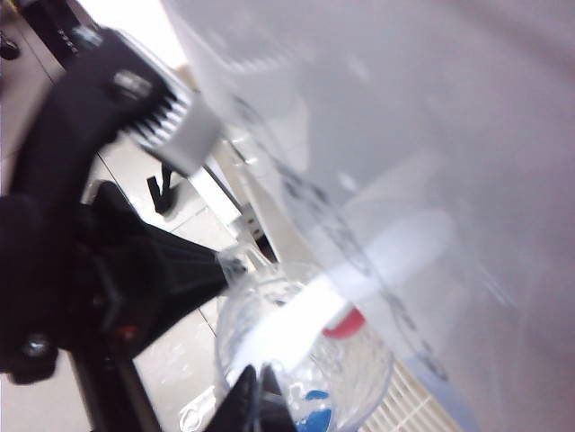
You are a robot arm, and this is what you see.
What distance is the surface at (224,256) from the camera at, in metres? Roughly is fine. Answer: 0.21m
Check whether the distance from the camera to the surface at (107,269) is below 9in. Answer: yes
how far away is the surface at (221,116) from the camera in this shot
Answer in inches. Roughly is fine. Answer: 5in
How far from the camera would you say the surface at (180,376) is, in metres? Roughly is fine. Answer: 0.95m
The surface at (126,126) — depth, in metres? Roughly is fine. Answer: 0.12m
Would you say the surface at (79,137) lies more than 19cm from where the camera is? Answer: no
